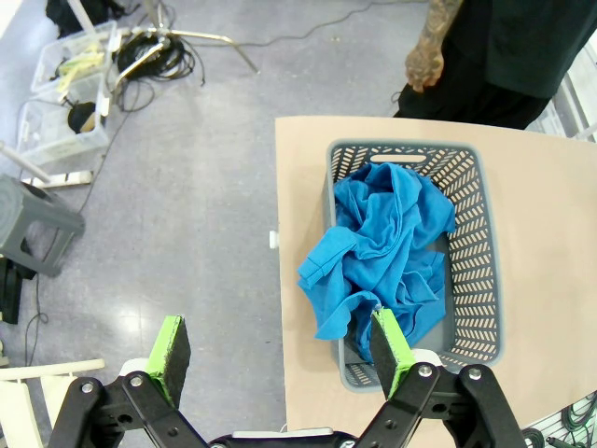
As the crow flies, the bright blue garment at (382, 247) to the spot at (415, 18) is 1.99 m.
The bright blue garment at (382, 247) lies at roughly 0.39 m from the camera.
Comparing the spot at (54, 29) and the spot at (74, 353), the more distant object is the spot at (54, 29).
Going straight from the spot at (296, 291) to the spot at (241, 146) covers 1.10 m.
From where the picture was taken, the spot at (306, 118) is about 0.56 m away.
Compared with the spot at (124, 352), the spot at (415, 18) is farther from the lens by 0.51 m.
